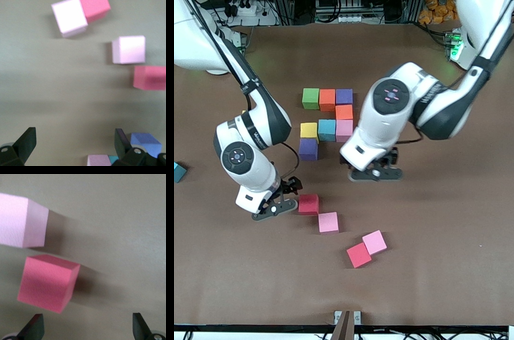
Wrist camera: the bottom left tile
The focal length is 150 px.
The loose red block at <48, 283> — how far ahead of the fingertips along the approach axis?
The along-axis distance from the fingertips to the loose red block at <48, 283> works out to 29 mm.
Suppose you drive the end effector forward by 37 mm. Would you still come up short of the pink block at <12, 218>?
no
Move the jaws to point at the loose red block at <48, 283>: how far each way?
Along its own axes, the gripper should go toward the loose red block at <48, 283> by 51 mm to the left and 28 mm up.
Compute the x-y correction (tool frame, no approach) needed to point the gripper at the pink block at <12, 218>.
The sideways and vertical offset from the gripper's axis to the pink block at <12, 218> is 89 mm to the left and 106 mm up.
